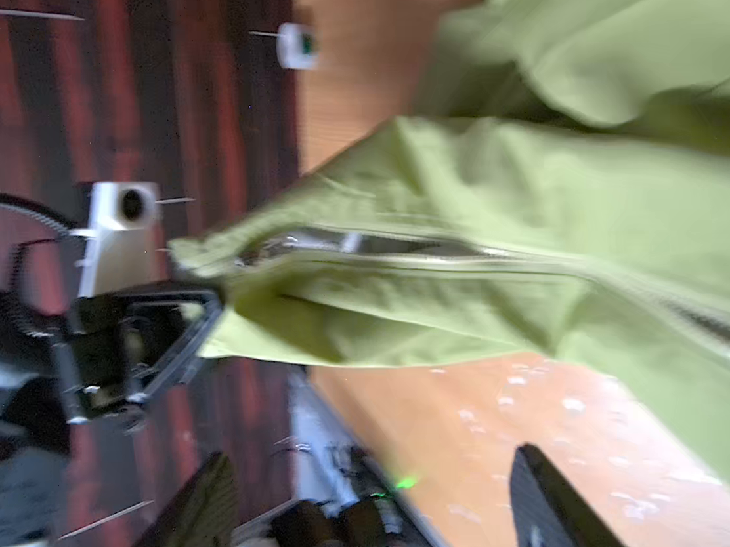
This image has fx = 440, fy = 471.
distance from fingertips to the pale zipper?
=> about 19.4 cm
